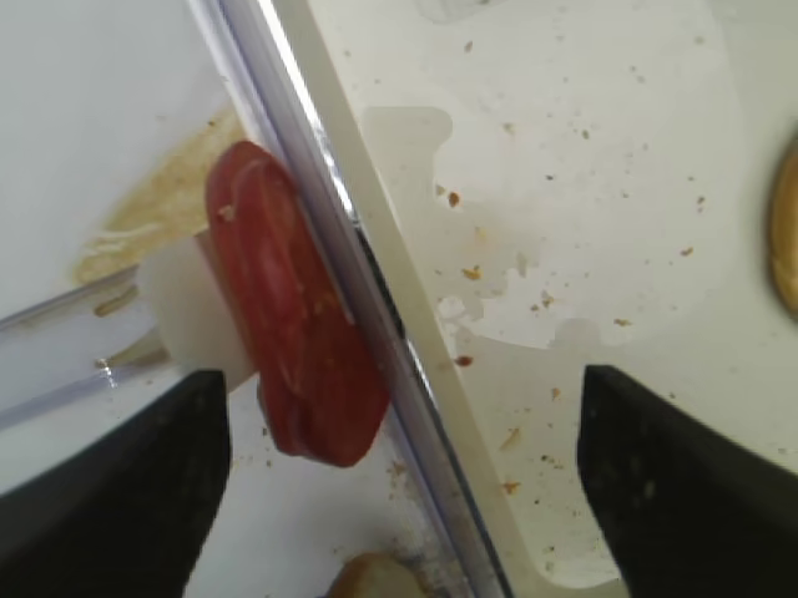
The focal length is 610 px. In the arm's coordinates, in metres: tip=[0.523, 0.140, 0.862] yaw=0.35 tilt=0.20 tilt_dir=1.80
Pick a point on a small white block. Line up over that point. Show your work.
Small white block: at (191, 310)
Going straight down, the gripper lands at: (395, 319)
Error right in the picture ≈ -0.049 m
Error up in the picture ≈ 0.014 m
Picture right, in the arm's axes = (cos(yaw), sin(yaw)) = (cos(0.35), sin(0.35)) = (0.939, 0.343)
Picture up, in the arm's axes = (-sin(yaw), cos(yaw)) = (-0.343, 0.939)
Move = error right × picture right + error up × picture up = -0.049 × (0.939, 0.343) + 0.014 × (-0.343, 0.939) = (-0.051, -0.004) m
Goal = tip + move = (0.523, 0.140) + (-0.051, -0.004) = (0.472, 0.136) m
Length of the move = √((-0.051)² + (-0.004)²) = 0.051 m
Lined up before moving (within 0.02 m)? 0.051 ≥ 0.02, so no
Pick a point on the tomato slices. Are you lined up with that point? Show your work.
Tomato slices: at (297, 327)
Going straight down, the gripper lands at: (395, 319)
Error right in the picture ≈ -0.024 m
Error up in the picture ≈ 0.010 m
Picture right, in the arm's axes = (cos(yaw), sin(yaw)) = (cos(0.35), sin(0.35)) = (0.939, 0.343)
Picture up, in the arm's axes = (-sin(yaw), cos(yaw)) = (-0.343, 0.939)
Move = error right × picture right + error up × picture up = -0.024 × (0.939, 0.343) + 0.010 × (-0.343, 0.939) = (-0.026, 0.001) m
Goal = tip + move = (0.523, 0.140) + (-0.026, 0.001) = (0.497, 0.141) m
Length of the move = √((-0.026)² + 0.001²) = 0.026 m
Lined up (within 0.02 m)? 0.026 ≥ 0.02, so no
